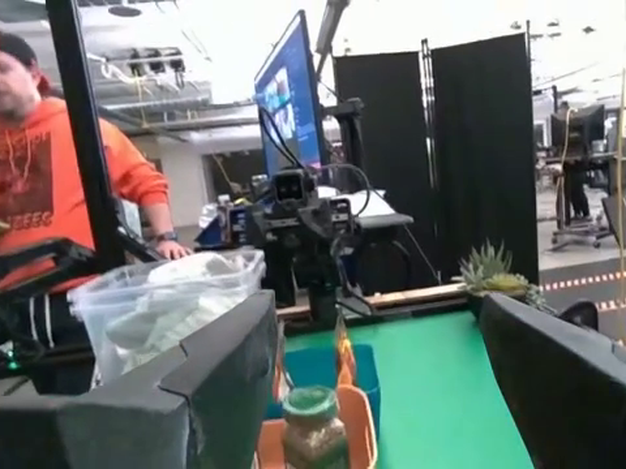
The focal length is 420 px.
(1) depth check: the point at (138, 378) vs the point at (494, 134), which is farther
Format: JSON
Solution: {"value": "point at (494, 134)"}
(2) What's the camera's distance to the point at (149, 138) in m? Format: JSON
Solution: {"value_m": 4.7}
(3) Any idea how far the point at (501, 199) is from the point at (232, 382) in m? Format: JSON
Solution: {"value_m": 2.5}
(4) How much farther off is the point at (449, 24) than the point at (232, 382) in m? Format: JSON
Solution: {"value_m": 3.9}
